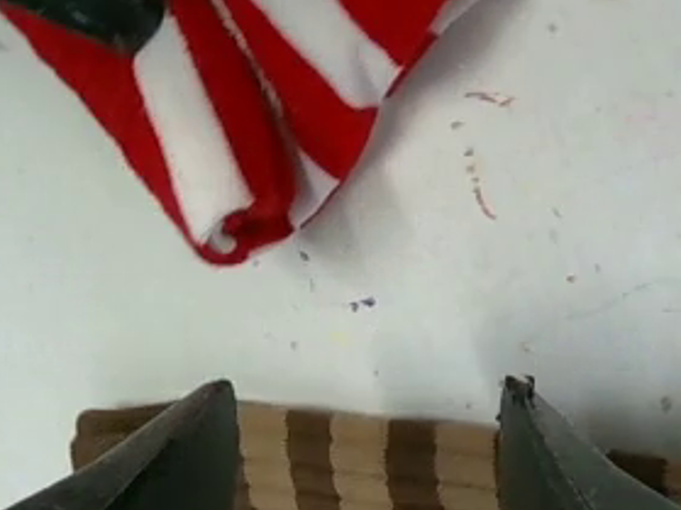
The camera is separated from pixel (660, 291) by 16.2 centimetres.
The distance from the camera to pixel (323, 435) is 20.5 centimetres.
Judging by eye, pixel (455, 162) is 17.6 centimetres from the camera.
From where the picture was taken, pixel (245, 71) is about 17.9 centimetres away.
The camera is separated from pixel (201, 193) by 17.1 centimetres.
